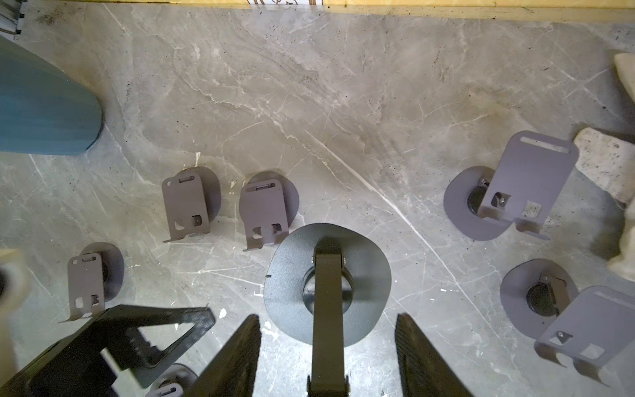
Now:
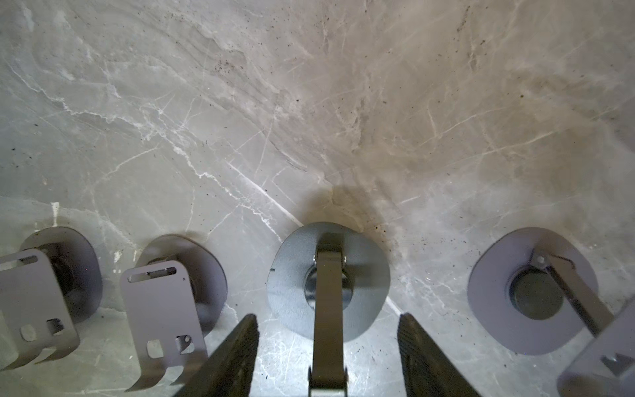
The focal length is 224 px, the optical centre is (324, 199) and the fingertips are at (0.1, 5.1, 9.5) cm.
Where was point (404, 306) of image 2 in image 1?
[406, 213]
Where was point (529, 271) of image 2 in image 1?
[478, 188]
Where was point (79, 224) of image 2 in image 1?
[211, 164]
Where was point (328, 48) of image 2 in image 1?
[364, 70]
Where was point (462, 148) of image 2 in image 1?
[438, 122]
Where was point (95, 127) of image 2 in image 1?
[228, 110]
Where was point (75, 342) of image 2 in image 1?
[207, 230]
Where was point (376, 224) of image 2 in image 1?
[389, 164]
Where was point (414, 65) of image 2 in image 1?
[411, 79]
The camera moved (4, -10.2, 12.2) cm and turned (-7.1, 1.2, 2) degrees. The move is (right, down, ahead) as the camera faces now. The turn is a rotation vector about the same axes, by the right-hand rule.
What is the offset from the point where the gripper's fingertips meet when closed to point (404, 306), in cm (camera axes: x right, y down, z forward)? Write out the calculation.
Same point in image 1: (406, 213)
Lens distortion: small
Without the rotation = (406, 213) rotated by (7.1, -1.2, -2) degrees = (401, 182)
Shift in y = 182 − 306 = -124 px
Pixels from centre = 182 − 199 = -17 px
Depth = (focal length × move down − pixels from centre × move ahead) ÷ shift = (224 × (-10.2) − (-17) × 12.2) ÷ (-124) = (-2284.8 − (-207.4)) ÷ (-124) = -2077.4 ÷ (-124) = 16.8 cm
Right of the camera ≈ 6.0 cm
Down from the camera ≈ 7.4 cm
From the fingertips = (right, down, depth) − fingertips = (6.0, 7.4, 16.8) − (0.1, 5.1, 9.5) = (5.9, 2.3, 7.3) cm
Would the fingertips close on that exact spot? no
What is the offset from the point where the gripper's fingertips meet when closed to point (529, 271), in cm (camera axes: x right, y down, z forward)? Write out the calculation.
Same point in image 1: (478, 188)
Lens distortion: small
Without the rotation = (478, 188) rotated by (7.1, -1.2, -2) degrees = (473, 155)
Shift in y = 155 − 271 = -116 px
Pixels from centre = 155 − 199 = -44 px
Depth = (focal length × move down − pixels from centre × move ahead) ÷ shift = (224 × (-10.2) − (-44) × 12.2) ÷ (-116) = (-2284.8 − (-536.8)) ÷ (-116) = -1748 ÷ (-116) = 15.1 cm
Right of the camera ≈ 13.9 cm
Down from the camera ≈ 4.5 cm
From the fingertips = (right, down, depth) − fingertips = (13.9, 4.5, 15.1) − (0.1, 5.1, 9.5) = (13.8, -0.6, 5.6) cm
Would the fingertips close on that exact spot? no
